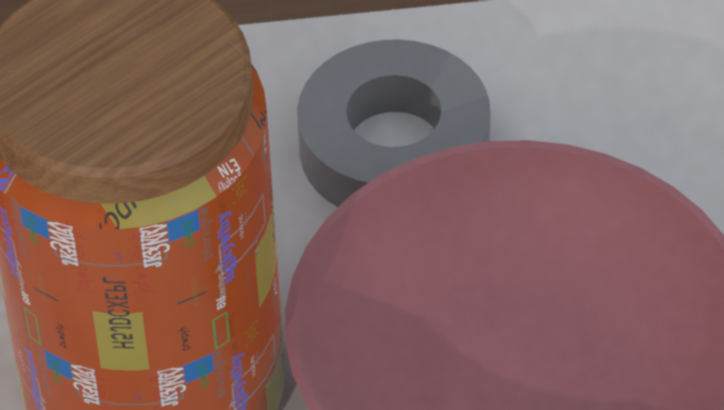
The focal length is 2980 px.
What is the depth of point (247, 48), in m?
0.841
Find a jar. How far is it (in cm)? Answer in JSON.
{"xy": [137, 208], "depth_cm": 82.5}
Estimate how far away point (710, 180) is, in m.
1.004
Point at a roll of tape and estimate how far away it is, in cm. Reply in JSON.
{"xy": [376, 91], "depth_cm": 101.6}
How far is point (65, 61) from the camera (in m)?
0.838
